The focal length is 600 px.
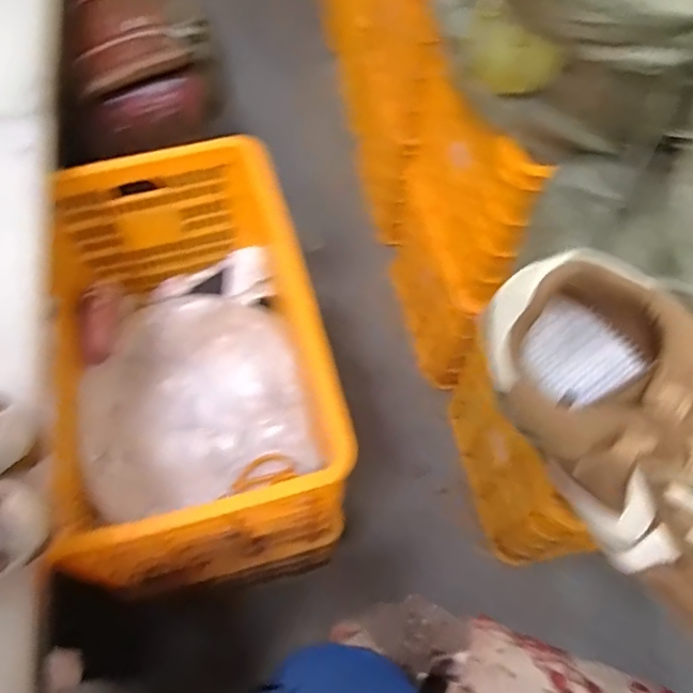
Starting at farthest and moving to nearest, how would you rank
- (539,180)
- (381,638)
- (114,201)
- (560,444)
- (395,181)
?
(395,181)
(381,638)
(114,201)
(539,180)
(560,444)

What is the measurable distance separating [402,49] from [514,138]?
0.832 meters

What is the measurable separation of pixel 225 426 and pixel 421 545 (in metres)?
0.606

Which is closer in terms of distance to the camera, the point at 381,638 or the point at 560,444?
the point at 560,444

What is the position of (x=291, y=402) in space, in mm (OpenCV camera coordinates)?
(-95, 95, 1002)

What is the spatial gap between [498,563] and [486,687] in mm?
623

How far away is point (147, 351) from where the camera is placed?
3.577ft

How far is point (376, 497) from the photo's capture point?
141.7cm

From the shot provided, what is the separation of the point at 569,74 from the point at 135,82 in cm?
81.7

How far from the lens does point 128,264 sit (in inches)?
44.98

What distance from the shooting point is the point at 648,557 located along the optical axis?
0.288 m

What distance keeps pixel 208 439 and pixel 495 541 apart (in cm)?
67.3

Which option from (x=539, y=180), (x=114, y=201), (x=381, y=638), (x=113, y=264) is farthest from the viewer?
(x=381, y=638)

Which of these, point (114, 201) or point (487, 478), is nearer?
point (114, 201)

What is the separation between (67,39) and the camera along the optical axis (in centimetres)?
118.1

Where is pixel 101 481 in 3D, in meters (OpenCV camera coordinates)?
(-0.390, 0.215, 0.922)

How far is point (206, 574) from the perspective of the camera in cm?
99.9

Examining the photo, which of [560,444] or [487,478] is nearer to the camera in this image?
[560,444]

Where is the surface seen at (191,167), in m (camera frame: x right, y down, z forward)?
(-0.262, -0.302, 0.996)

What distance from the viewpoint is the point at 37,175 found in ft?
2.735

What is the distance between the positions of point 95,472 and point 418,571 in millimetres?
762

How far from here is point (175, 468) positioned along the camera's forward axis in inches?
38.12

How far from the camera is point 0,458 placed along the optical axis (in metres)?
0.541
